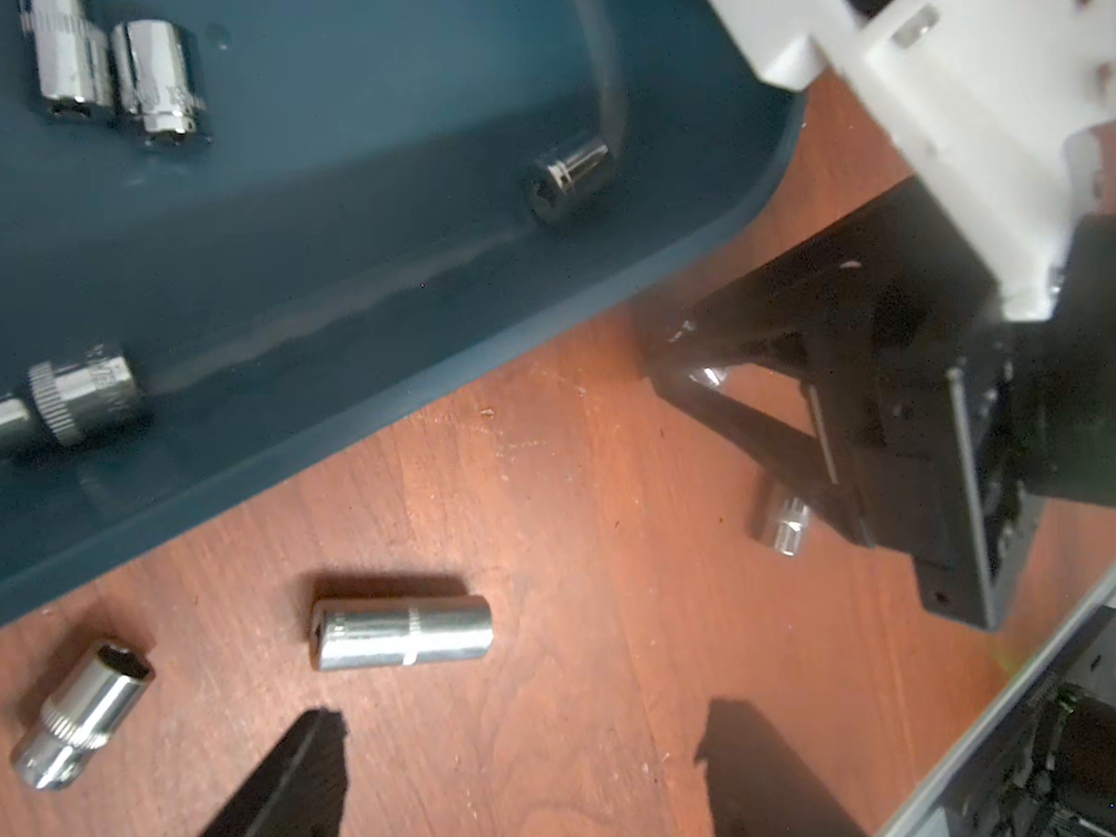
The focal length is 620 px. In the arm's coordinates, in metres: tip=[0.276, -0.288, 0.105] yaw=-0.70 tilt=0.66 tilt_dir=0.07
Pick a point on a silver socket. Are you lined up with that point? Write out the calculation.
Silver socket: at (364, 632)
Going straight down, the gripper lands at: (378, 549)
Offset right in the picture ≈ -0.008 m
Offset up in the picture ≈ -0.016 m
Picture right, in the arm's axes = (cos(yaw), sin(yaw)) = (cos(-0.70), sin(-0.70)) = (0.765, -0.644)
Picture up, in the arm's axes = (-sin(yaw), cos(yaw)) = (0.644, 0.765)
Move = offset right * picture right + offset up * picture up = -0.008 * (0.765, -0.644) + (-0.016) * (0.644, 0.765) = (-0.016, -0.007) m
New position = tip + move = (0.276, -0.288) + (-0.016, -0.007) = (0.260, -0.295) m
Length of the move = sqrt((-0.016)^2 + (-0.007)^2) = 0.017 m
Lined up (within 0.02 m)? 0.017 < 0.02, so yes
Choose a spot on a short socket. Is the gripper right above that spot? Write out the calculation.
Short socket: at (151, 45)
Going straight down, the gripper lands at: (378, 549)
Offset right in the picture ≈ -0.053 m
Offset up in the picture ≈ 0.114 m
Picture right, in the arm's axes = (cos(yaw), sin(yaw)) = (cos(-0.70), sin(-0.70)) = (0.765, -0.644)
Picture up, in the arm's axes = (-sin(yaw), cos(yaw)) = (0.644, 0.765)
Move = offset right * picture right + offset up * picture up = -0.053 * (0.765, -0.644) + 0.114 * (0.644, 0.765) = (0.033, 0.121) m
New position = tip + move = (0.276, -0.288) + (0.033, 0.121) = (0.309, -0.167) m
Length of the move = sqrt(0.033^2 + 0.121^2) = 0.125 m
Lined up (within 0.02 m)? 0.125 >= 0.02, so no
